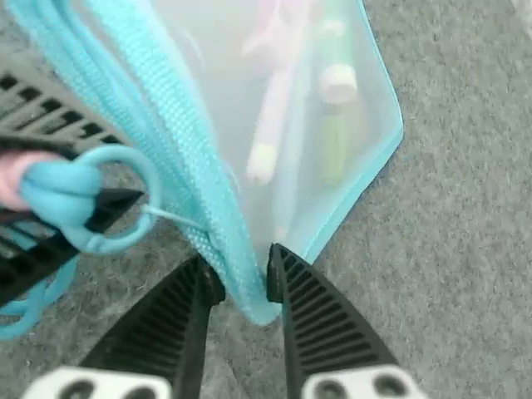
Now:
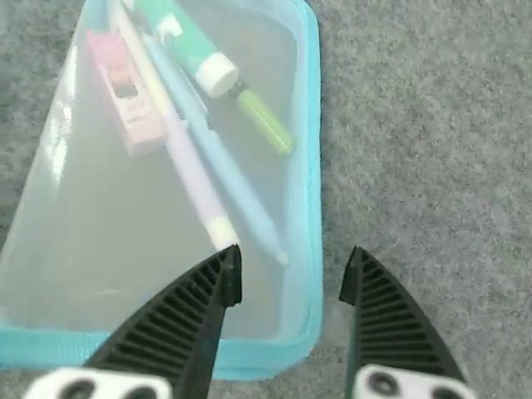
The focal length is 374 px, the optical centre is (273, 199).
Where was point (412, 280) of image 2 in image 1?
out of view
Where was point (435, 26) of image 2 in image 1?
[505, 197]
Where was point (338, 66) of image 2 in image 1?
[419, 202]
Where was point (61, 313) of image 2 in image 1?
hidden
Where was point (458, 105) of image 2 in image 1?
[504, 273]
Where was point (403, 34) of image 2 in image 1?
[479, 194]
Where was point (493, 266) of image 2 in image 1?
out of view
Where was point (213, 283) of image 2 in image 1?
on the gripper
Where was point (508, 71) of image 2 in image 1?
out of view
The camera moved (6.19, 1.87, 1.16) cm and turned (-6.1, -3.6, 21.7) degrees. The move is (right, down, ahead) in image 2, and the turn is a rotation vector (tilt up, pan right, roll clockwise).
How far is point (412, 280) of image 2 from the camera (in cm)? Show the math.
In image 1: out of view, so can't triangulate
Estimated depth ≈ 22.1 cm
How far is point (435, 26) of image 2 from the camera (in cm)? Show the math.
In image 1: (505, 197)
Lens distortion: small
Without the rotation = (505, 197) rotated by (6.1, 3.6, -21.7) degrees = (517, 61)
Parallax in x = 517 - 435 = 82 px
Pixels from centre = 517 - 273 = 244 px
Depth = (focal length × move right - pixels from centre × move ahead) / parallax = (374 × 6.19 - 244 × 1.16) / 82 = (2315.06 - 283.04) / 82 = 2032.02 / 82 = 24.8 cm
